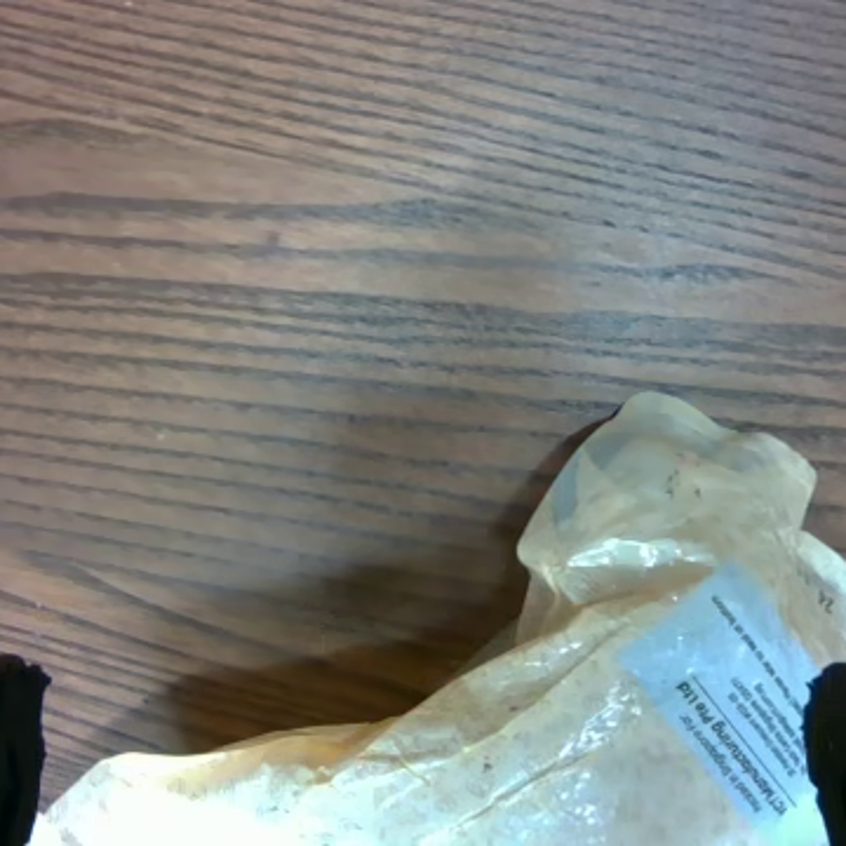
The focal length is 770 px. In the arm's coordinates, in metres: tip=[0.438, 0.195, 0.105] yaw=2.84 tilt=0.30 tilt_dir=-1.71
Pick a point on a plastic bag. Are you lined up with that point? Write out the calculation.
Plastic bag: pixel (614, 739)
Where the gripper would land: (465, 498)
Offset right in the image ≈ 0.032 m
Offset up in the image ≈ -0.035 m
Image right, in the arm's axes = (cos(yaw), sin(yaw)) = (cos(2.84), sin(2.84)) = (-0.955, 0.297)
Image up, in the arm's axes = (-sin(yaw), cos(yaw)) = (-0.297, -0.955)
Move = offset right * image right + offset up * image up = 0.032 * (-0.955, 0.297) + (-0.035) * (-0.297, -0.955) = (-0.020, 0.043) m
Goal = tip + move = (0.438, 0.195) + (-0.020, 0.043) = (0.418, 0.238) m
Distance to move = sqrt((-0.020)^2 + 0.043^2) = 0.047 m
Lined up (within 0.02 m)? 0.047 >= 0.02, so no
